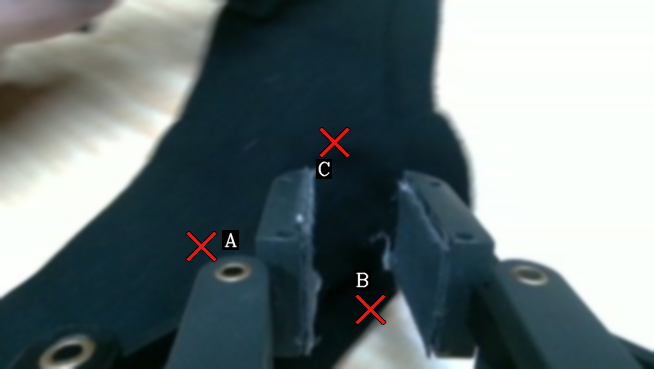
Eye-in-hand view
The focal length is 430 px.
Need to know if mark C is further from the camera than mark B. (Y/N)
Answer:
Y
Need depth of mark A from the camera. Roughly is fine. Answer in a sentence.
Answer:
Looking through the camera, mark A is about 12cm away.
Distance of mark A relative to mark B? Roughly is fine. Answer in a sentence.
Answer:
The straight-line distance between mark B and mark A is 5cm.
